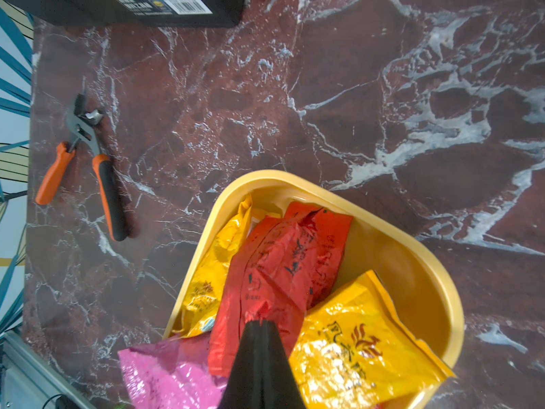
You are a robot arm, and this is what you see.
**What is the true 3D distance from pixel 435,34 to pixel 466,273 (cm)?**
16.4 centimeters.

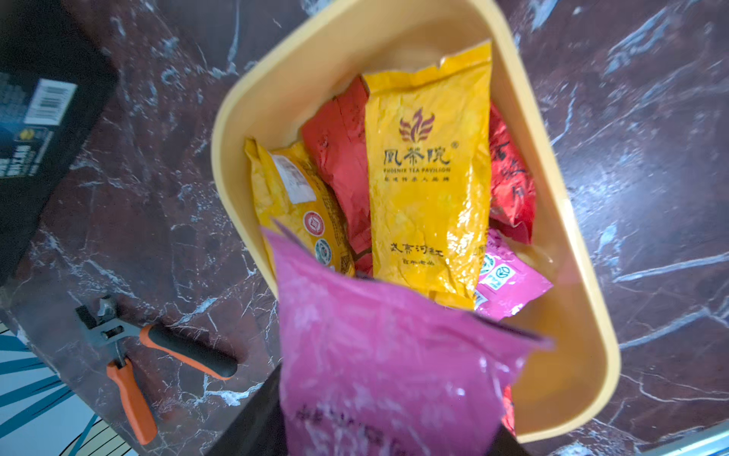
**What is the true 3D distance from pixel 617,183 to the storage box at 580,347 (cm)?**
10.2 centimeters.

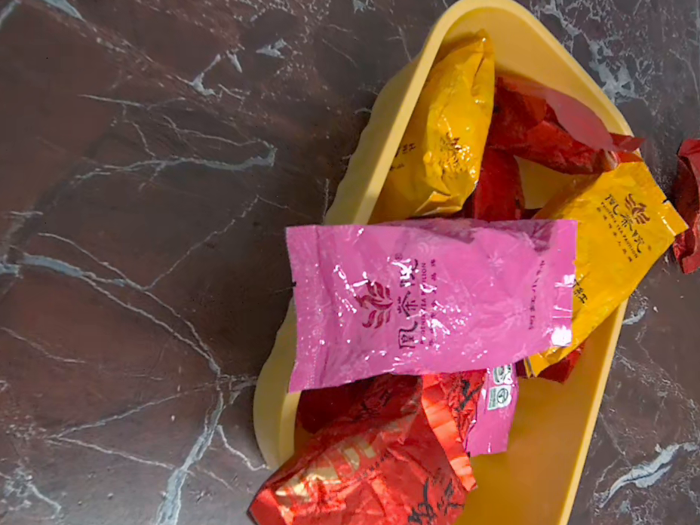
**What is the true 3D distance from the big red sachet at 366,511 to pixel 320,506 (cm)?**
1.6 centimeters.

